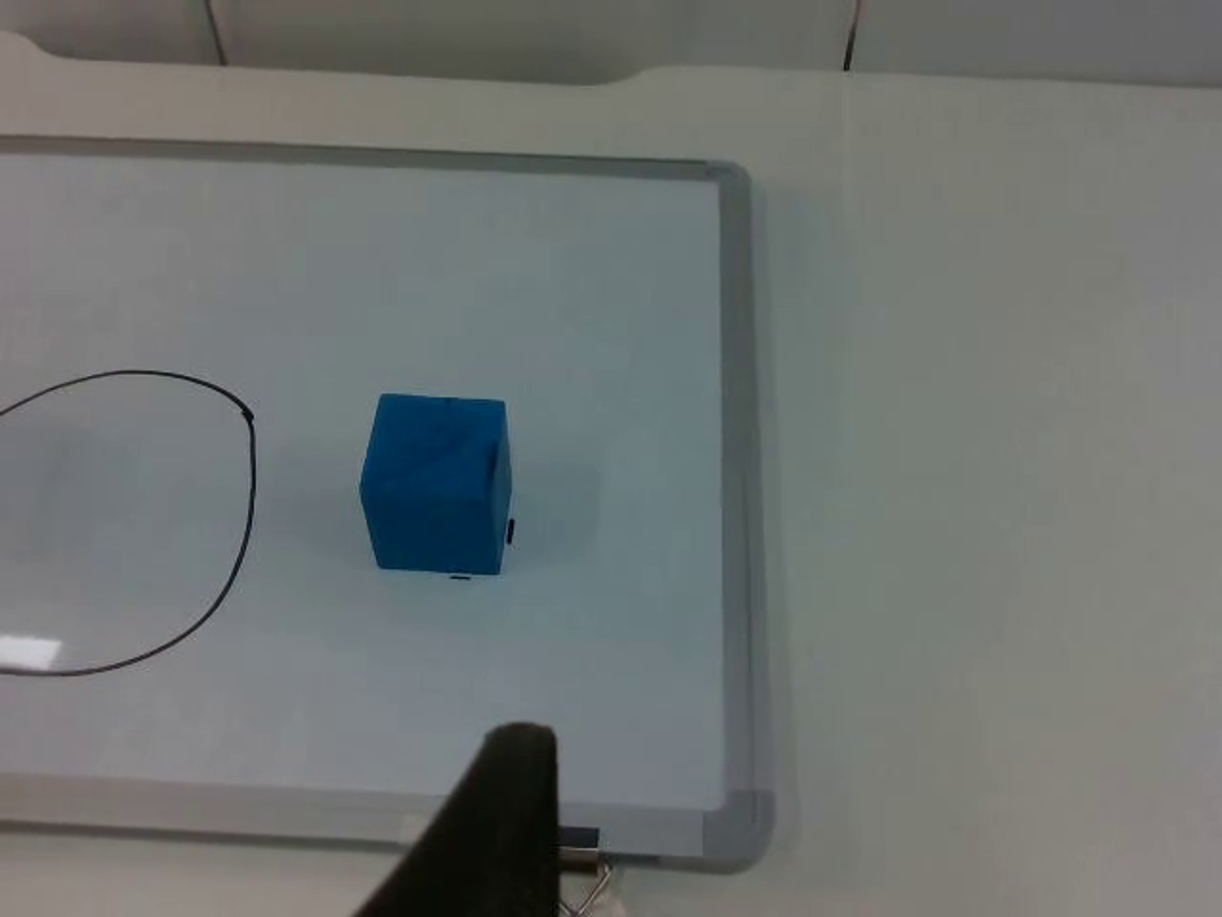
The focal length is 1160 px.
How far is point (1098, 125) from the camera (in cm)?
67.2
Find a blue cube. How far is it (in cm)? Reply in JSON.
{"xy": [440, 482], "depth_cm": 42.7}
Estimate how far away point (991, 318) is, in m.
0.56
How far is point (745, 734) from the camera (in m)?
0.42
